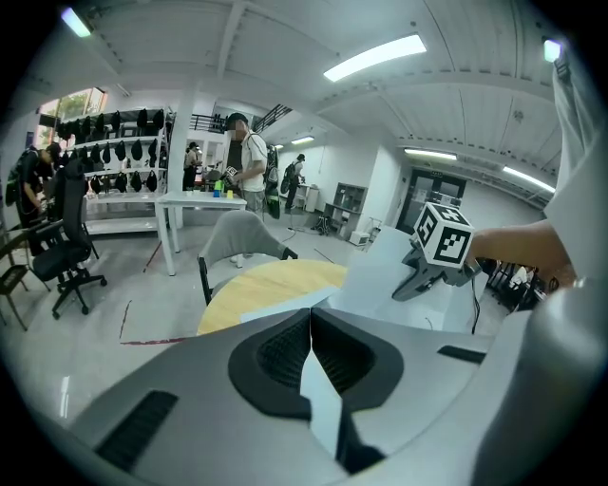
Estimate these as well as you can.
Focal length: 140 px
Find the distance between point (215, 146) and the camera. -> Roughly 534 cm.
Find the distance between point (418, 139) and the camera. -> Roughly 244 cm.
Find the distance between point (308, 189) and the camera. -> Roughly 419 cm.
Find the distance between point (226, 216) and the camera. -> Roughly 75 cm.
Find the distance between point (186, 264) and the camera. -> Roughly 135 cm.
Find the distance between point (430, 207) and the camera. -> Roughly 18 cm.
